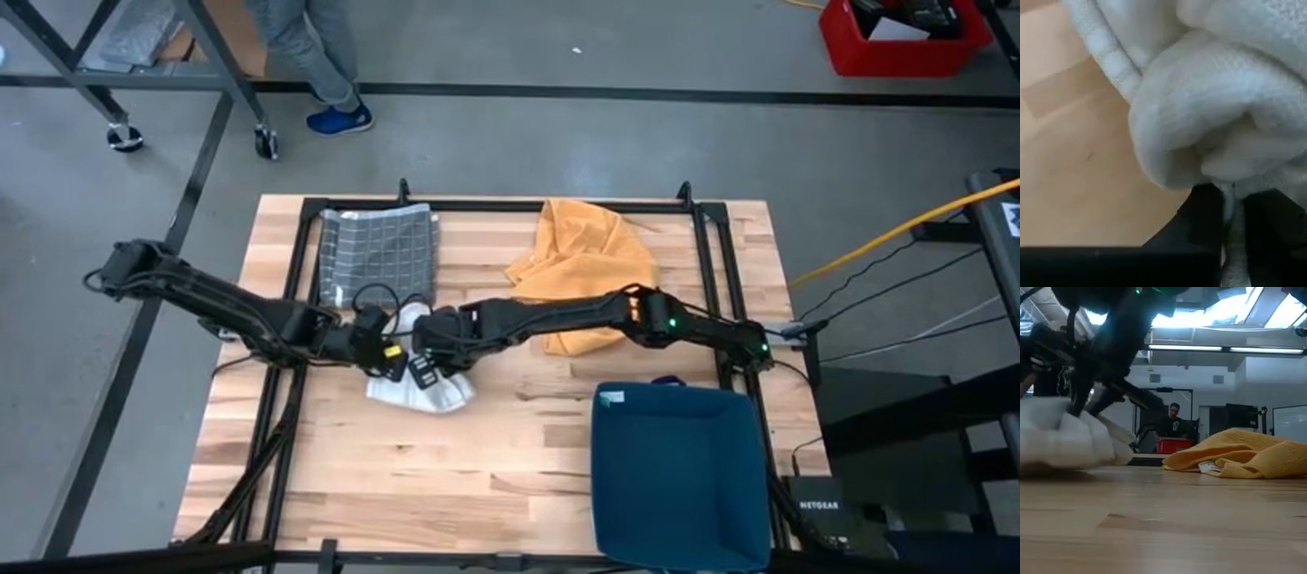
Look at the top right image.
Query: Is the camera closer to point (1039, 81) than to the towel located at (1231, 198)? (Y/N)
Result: N
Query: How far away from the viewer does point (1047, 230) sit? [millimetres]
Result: About 139 millimetres.
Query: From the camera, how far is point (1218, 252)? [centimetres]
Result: Maybe 6 centimetres.
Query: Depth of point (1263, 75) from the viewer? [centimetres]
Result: Approximately 7 centimetres.
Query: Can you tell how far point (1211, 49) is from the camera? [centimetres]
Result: It's 8 centimetres away.
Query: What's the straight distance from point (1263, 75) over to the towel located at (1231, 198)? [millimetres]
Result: About 38 millimetres.
